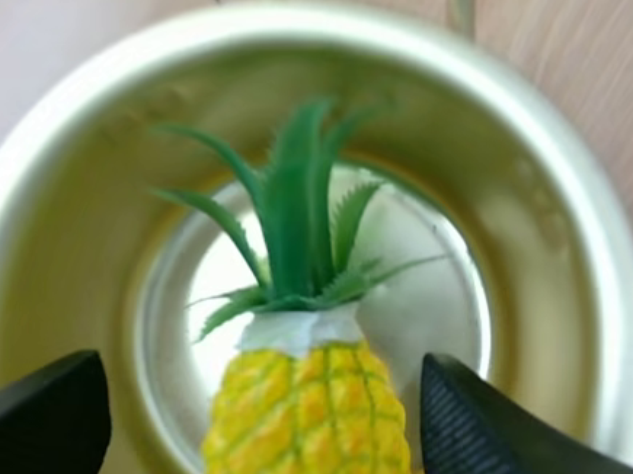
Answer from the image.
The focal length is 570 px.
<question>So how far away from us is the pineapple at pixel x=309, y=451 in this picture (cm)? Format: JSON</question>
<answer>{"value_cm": 12.2}</answer>
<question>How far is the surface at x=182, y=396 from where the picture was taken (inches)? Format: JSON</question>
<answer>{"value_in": 7.8}</answer>
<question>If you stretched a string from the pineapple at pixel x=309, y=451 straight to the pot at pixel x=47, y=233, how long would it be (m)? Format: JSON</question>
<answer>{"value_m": 0.092}</answer>
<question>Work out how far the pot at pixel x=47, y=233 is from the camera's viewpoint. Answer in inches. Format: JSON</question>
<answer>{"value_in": 6.1}</answer>
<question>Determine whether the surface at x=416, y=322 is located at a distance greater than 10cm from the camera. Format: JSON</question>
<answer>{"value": true}</answer>
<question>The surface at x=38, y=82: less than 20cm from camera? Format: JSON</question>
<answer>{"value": false}</answer>
